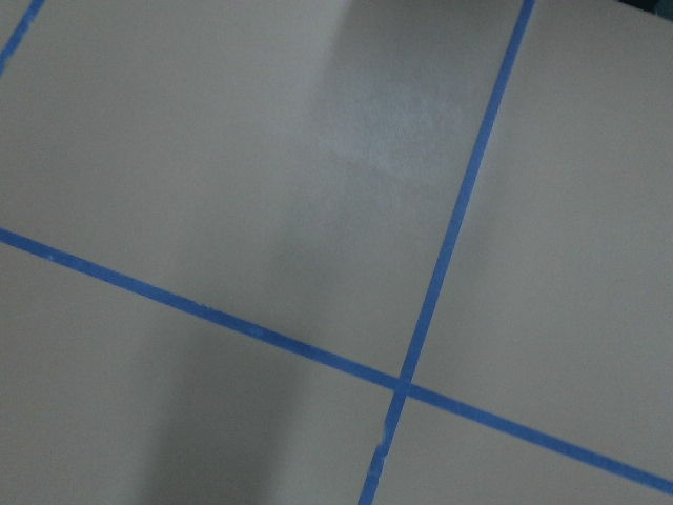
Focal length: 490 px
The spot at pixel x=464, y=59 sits 17.1 inches from the camera.
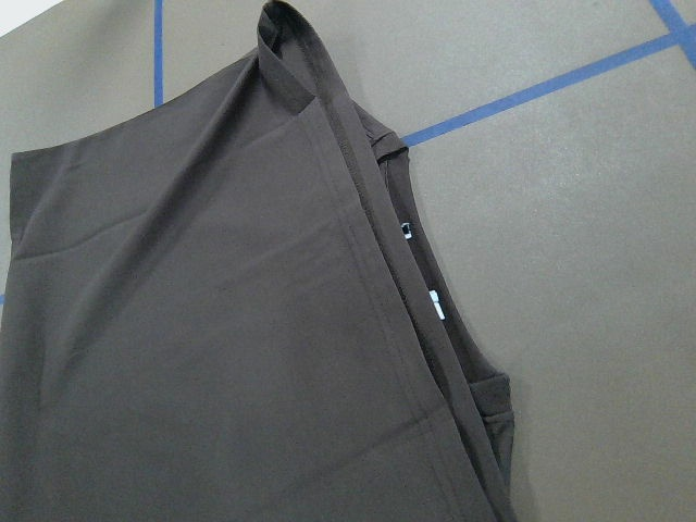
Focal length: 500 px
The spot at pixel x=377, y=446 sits 11.2 inches from the camera.
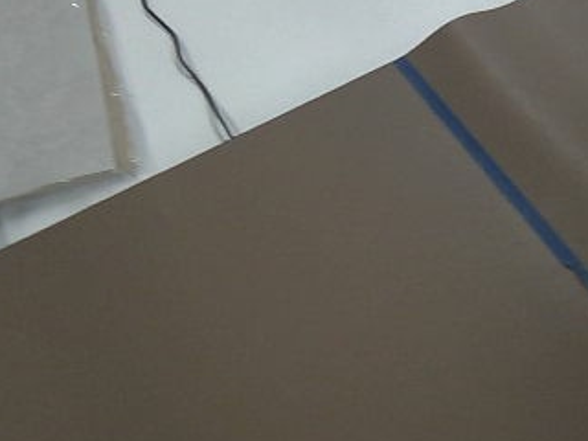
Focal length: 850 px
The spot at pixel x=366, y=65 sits 29.4 inches from the camera.
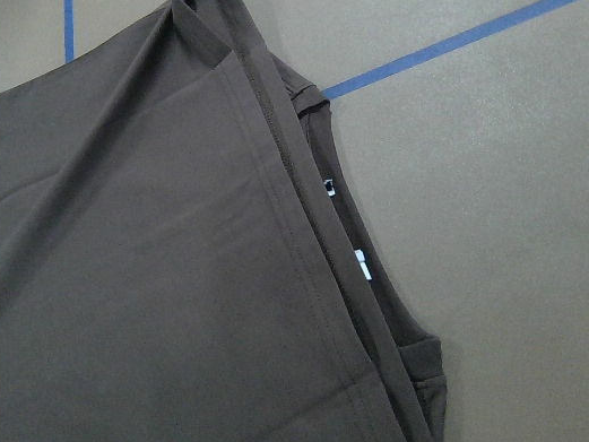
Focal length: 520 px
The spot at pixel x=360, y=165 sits 13.0 inches from the camera.
